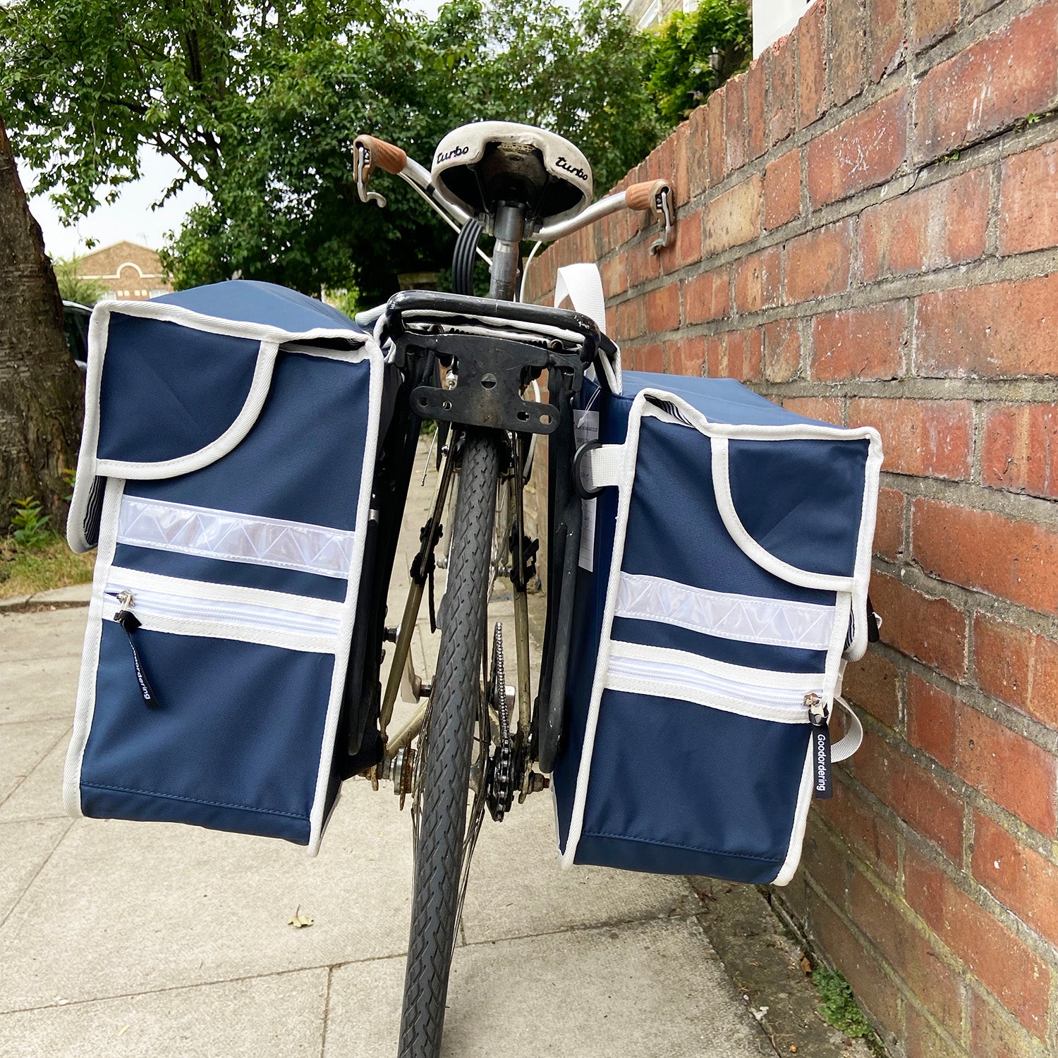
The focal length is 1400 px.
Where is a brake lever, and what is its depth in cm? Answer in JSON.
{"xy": [664, 216], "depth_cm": 165.9}
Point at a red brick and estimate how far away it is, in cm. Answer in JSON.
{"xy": [980, 944], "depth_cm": 107.8}
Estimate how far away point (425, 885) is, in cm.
107.6
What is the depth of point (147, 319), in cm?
100.8
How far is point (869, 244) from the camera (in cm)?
118.8
